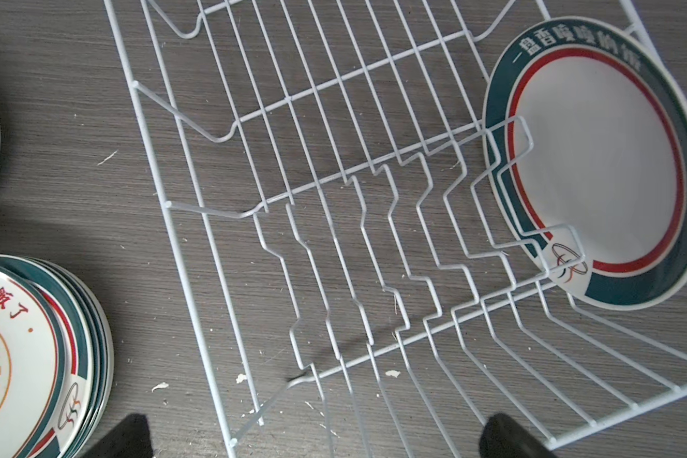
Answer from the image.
(1) Determine the vertical component, in the gripper camera image, of the plate at [636, 145]'s offset from the gripper's pointing line.
Solution: up: 0.042 metres
(2) 0.4 metres forward along the gripper axis — would that still leave it short of the dish rack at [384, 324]? Reply YES or NO.
Solution: NO
(3) In which direction and by how much should the end effector translate sideways to align with the dish rack?
Solution: right: 0.054 metres
(4) How far forward until the jaws are level with the plate at [636, 145]?
Solution: about 0.129 metres
(5) The gripper needs to line up with the plate at [636, 145]; what side-to-side move does that take?
Solution: right: 0.171 metres
